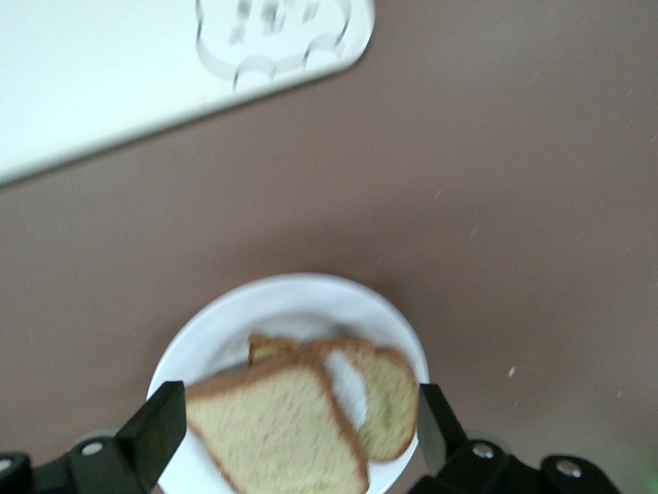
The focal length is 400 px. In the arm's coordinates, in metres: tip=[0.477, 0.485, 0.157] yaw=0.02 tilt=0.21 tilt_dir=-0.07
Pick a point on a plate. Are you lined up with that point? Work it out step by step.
Plate: pixel (298, 293)
Where the gripper would land: (276, 302)
Error right in the image: about 0.017 m
Error up in the image: about 0.006 m
Image right, in the arm's axes = (cos(yaw), sin(yaw)) = (cos(0.02), sin(0.02)) = (1.000, 0.020)
Image up, in the arm's axes = (-sin(yaw), cos(yaw)) = (-0.020, 1.000)
Move = error right * image right + error up * image up = 0.017 * (1.000, 0.020) + 0.006 * (-0.020, 1.000) = (0.017, 0.006) m
Target = tip + move = (0.477, 0.485) + (0.017, 0.006) = (0.494, 0.491) m
Length of the move = sqrt(0.017^2 + 0.006^2) = 0.018 m
Lined up (within 0.02 m)? 0.018 < 0.02, so yes
